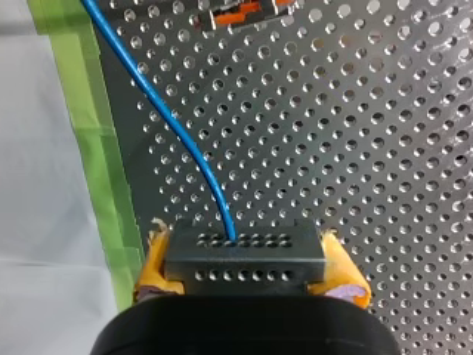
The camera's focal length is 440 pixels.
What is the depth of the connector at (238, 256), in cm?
11.8
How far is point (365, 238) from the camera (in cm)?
39.3
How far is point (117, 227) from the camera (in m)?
0.440
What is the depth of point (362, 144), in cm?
35.4
